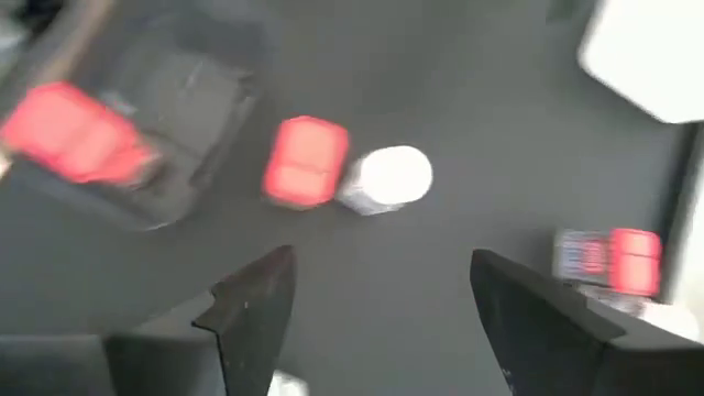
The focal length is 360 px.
Question: What's the lateral misalignment of the red lid @ (x=309, y=152) relative to the jaws (inches)? Spell it out.
Answer: Left: two inches.

Question: Is the white-lidded jar @ (x=387, y=182) positioned less than 3.4 inches from the arm's fingertips?
Answer: No.

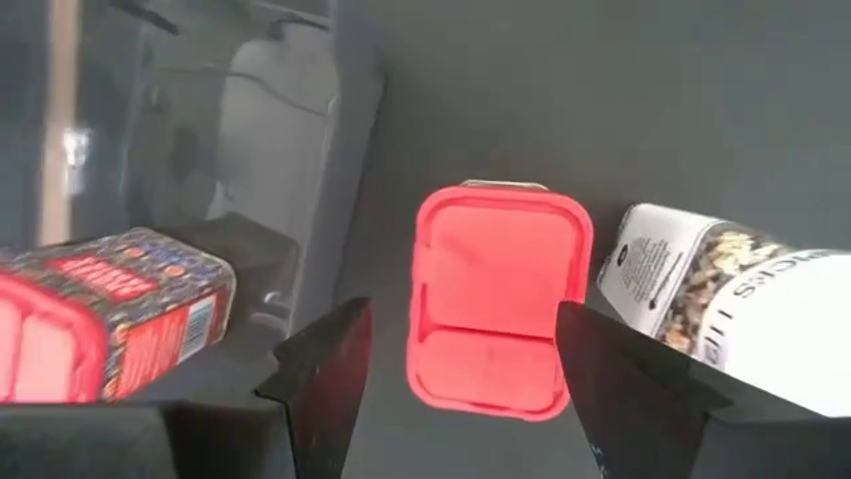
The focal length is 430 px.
Question: Is the red lid @ (x=503, y=237) positioned less than 2 inches from the arm's fingertips?
Answer: Yes.

